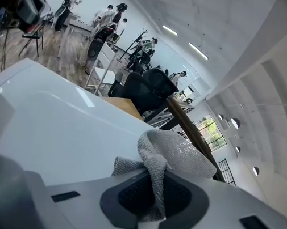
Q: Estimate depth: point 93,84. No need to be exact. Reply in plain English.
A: In camera coordinates, point 93,84 has a depth of 171 cm.
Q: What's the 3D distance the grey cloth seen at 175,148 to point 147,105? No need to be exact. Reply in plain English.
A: The distance from the grey cloth seen at 175,148 to point 147,105 is 91 cm.
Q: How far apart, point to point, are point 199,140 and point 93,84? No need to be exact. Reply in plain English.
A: The estimated distance from point 93,84 to point 199,140 is 206 cm.
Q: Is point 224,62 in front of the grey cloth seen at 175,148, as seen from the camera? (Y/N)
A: N
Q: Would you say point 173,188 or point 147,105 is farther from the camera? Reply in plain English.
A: Of point 173,188 and point 147,105, the camera is farther from point 147,105.
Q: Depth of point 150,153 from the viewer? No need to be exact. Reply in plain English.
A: The depth of point 150,153 is 10 cm.
